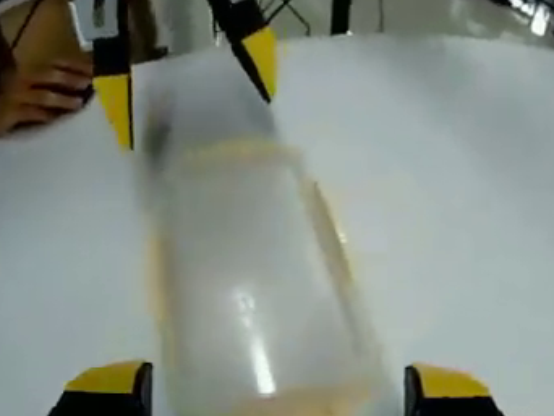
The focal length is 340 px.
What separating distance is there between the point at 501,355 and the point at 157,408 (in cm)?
19.3

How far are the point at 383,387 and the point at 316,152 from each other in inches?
6.69

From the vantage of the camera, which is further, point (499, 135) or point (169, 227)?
point (499, 135)

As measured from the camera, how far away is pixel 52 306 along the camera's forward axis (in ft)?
0.592

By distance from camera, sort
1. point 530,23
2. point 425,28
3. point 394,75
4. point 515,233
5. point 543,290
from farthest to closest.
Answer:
point 530,23, point 425,28, point 394,75, point 515,233, point 543,290

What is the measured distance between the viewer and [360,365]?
6.31 inches

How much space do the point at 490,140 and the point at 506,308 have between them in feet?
0.542

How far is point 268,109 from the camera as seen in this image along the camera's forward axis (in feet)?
0.956

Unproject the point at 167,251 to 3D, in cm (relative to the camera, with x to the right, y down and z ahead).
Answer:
(-6.8, 2.7, 20.5)

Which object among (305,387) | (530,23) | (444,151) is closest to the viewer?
(305,387)

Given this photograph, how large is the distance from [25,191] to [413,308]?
12.41 inches

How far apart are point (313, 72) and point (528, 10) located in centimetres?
462.4

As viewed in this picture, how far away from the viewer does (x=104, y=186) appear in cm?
24.1

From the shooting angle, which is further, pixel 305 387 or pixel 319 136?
pixel 319 136

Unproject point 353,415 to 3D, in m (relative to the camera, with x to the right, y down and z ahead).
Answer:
(0.038, 0.102, 0.144)

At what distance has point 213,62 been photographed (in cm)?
35.2

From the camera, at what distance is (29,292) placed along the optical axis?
0.186 meters

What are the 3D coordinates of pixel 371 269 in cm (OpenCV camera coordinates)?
(5.6, 3.6, 19.4)

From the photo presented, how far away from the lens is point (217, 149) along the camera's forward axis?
26.1 centimetres

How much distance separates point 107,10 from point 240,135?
147 mm

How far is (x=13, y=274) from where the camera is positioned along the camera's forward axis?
0.194 meters

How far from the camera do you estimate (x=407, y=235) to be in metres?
0.208
